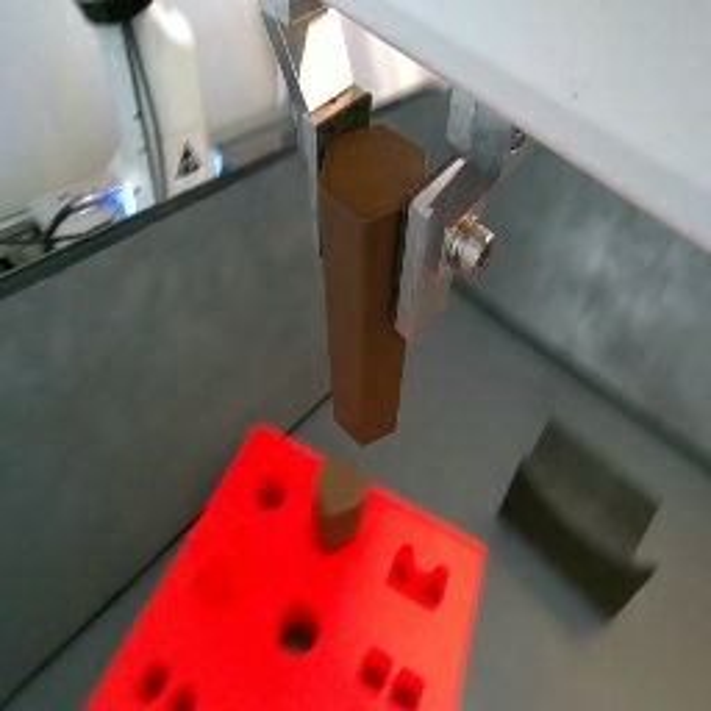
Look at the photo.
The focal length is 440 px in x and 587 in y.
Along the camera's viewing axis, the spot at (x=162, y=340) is 0.413 meters out.
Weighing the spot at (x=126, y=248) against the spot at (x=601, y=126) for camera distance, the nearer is the spot at (x=601, y=126).
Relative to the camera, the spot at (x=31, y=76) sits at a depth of 0.754 meters.
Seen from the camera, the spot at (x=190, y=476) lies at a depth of 0.421 meters.
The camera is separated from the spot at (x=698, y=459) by 0.510 meters.
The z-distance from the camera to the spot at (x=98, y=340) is 0.381 meters.
